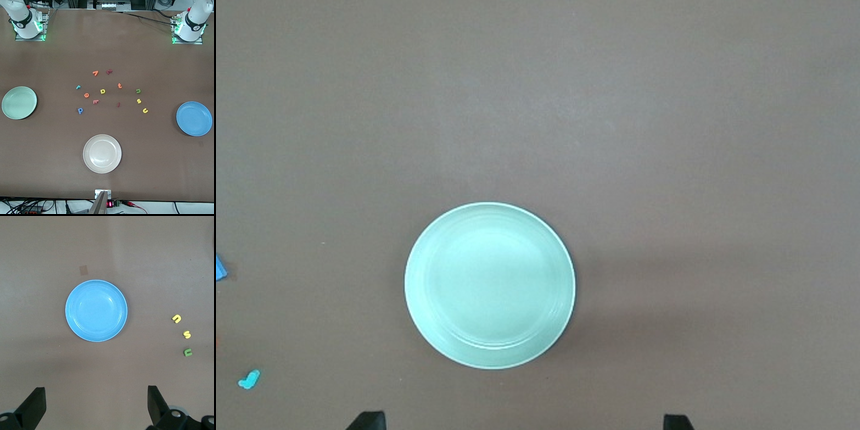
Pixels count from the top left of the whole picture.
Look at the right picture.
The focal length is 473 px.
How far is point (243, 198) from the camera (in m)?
0.561
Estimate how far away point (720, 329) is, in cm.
57.0
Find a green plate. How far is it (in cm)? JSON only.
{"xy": [491, 284], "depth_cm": 56.6}
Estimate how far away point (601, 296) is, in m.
0.568
